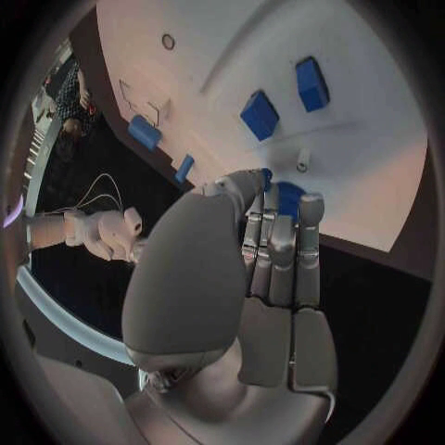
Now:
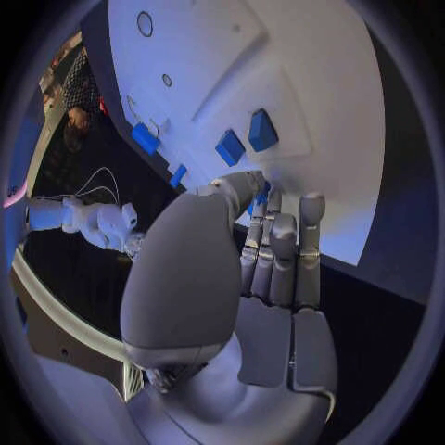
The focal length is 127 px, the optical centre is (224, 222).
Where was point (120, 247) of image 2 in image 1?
[125, 257]
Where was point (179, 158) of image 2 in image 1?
[184, 147]
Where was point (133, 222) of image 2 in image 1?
[137, 227]
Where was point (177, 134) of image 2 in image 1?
[181, 117]
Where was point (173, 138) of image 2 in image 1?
[176, 123]
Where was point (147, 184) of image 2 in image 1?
[150, 186]
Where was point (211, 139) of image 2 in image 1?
[230, 110]
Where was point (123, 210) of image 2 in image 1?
[126, 217]
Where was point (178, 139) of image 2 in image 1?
[182, 123]
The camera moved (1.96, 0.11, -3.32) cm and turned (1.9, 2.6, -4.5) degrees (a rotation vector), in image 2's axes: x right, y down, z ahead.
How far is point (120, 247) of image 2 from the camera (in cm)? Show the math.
In image 1: (125, 257)
Lens distortion: too large to triangulate
Depth by eye: about 29.0 cm
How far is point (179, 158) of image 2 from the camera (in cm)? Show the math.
In image 1: (184, 147)
Lens distortion: too large to triangulate
Depth by eye: about 23.5 cm
